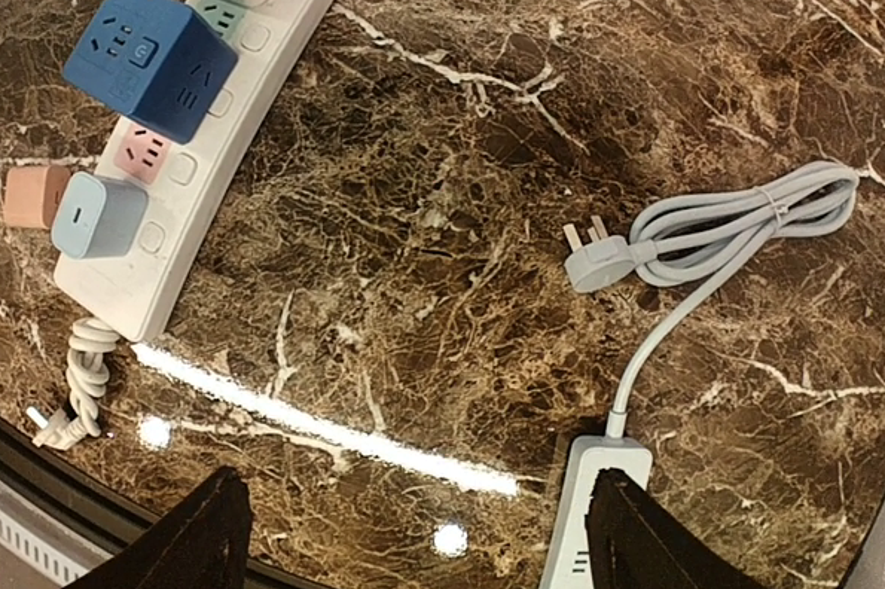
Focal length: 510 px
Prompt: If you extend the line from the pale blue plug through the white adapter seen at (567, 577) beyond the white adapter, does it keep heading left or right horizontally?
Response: right

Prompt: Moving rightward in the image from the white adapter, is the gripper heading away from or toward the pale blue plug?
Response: away from

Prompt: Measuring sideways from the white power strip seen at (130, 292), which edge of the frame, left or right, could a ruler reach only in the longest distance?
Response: right

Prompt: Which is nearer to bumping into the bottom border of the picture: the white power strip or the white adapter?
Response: the white adapter

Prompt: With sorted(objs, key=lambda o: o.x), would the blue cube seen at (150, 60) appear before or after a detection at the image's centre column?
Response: before

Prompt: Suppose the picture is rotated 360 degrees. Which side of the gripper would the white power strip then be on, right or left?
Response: left

